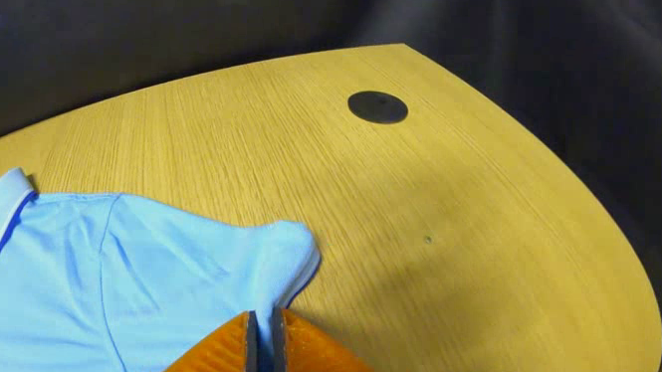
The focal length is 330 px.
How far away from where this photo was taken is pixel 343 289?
15.8cm

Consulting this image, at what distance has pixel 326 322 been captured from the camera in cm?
14.5

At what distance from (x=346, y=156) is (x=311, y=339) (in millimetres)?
148

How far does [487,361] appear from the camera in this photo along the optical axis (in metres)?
0.134

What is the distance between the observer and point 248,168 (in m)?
0.210

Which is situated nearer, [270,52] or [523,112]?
[270,52]

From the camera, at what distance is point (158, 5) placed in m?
0.226

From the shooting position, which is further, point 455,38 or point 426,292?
point 455,38

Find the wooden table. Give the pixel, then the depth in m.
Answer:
(443, 235), 0.189 m

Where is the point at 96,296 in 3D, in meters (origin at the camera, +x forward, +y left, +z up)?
(0.130, 0.125, -0.072)

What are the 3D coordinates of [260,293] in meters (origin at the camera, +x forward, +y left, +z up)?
(0.143, 0.032, -0.059)

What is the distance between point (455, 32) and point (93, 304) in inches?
24.40

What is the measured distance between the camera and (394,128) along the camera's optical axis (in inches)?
10.08

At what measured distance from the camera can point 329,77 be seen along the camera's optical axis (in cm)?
30.8

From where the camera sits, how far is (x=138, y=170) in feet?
0.650

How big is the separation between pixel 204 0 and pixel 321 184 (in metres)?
0.241

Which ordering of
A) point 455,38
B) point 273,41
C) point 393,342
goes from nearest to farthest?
point 393,342
point 273,41
point 455,38

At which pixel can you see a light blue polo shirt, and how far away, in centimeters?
(45, 313), 11.3 centimeters

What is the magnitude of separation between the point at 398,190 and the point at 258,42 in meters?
0.250
